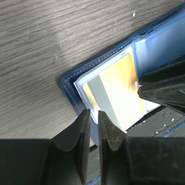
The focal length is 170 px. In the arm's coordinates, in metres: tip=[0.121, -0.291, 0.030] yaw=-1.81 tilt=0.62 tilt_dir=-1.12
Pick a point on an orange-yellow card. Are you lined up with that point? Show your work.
Orange-yellow card: at (122, 88)
Going straight down, the gripper lands at: (87, 107)
Gap right in the image ≈ 0.037 m
Gap up in the image ≈ 0.012 m
Image right, in the arm's axes = (cos(yaw), sin(yaw)) = (cos(-1.81), sin(-1.81)) = (-0.237, -0.972)
Image up, in the arm's axes = (-sin(yaw), cos(yaw)) = (0.972, -0.237)
Move = gap right · image right + gap up · image up = 0.037 · (-0.237, -0.972) + 0.012 · (0.972, -0.237) = (0.003, -0.039) m
Goal = tip + move = (0.121, -0.291) + (0.003, -0.039) = (0.124, -0.330) m
Length of the move = √(0.003² + (-0.039)²) = 0.039 m
Lined up (within 0.02 m)? 0.039 ≥ 0.02, so no
